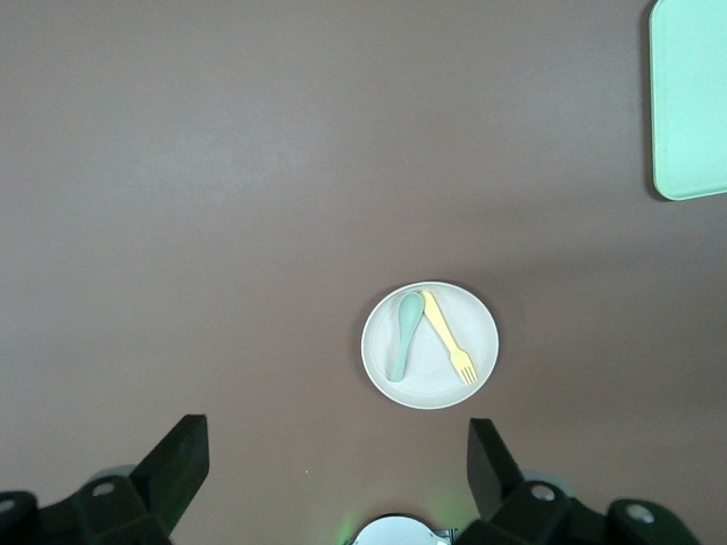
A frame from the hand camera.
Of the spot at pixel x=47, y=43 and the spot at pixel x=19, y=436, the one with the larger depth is the spot at pixel x=19, y=436.
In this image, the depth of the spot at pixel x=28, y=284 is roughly 25.9 in.
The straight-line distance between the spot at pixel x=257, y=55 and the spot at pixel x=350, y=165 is 7.4 in.
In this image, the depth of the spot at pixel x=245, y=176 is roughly 24.3 in.
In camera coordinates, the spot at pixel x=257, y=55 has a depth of 22.9 in.
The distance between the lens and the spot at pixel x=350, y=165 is 24.1 in.
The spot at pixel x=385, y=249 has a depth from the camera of 25.1 in.
